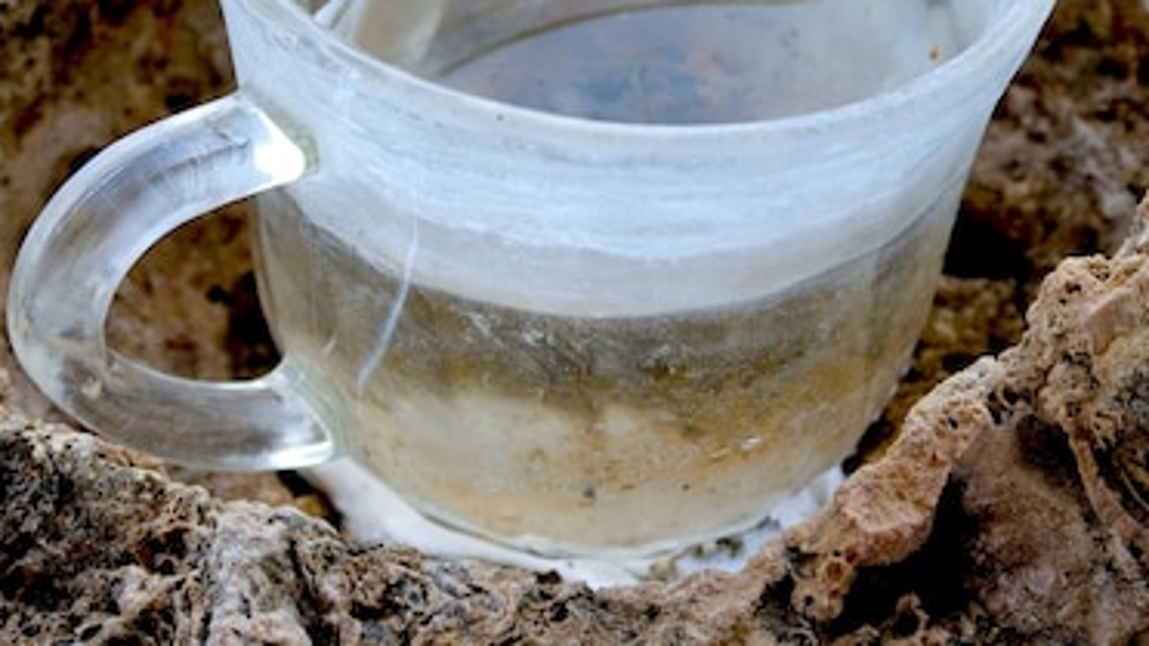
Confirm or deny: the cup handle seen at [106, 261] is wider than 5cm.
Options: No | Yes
No
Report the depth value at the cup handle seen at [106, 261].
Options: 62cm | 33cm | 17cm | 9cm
33cm
